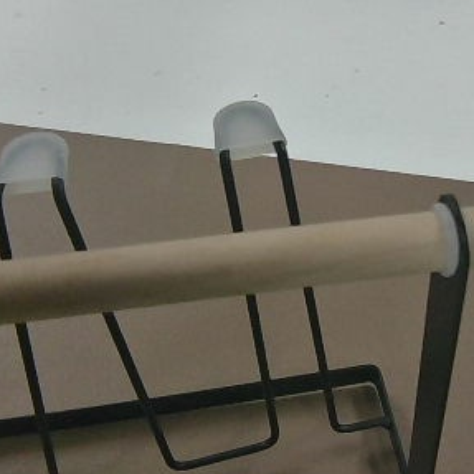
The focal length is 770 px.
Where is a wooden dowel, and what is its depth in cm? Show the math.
Pixel: (61, 284)
Endpoints: (117, 247), (125, 308)
Size in pixels = sqrt((125 - 117)**2 + (308 - 247)**2) = 62 px
True size ~ 1.3 cm
Depth = focal length * true size / size in pixels = 770 * 1.3 / 62 = 16.1 cm
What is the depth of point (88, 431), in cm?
33.0
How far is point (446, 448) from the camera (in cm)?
32.5
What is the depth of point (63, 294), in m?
0.166
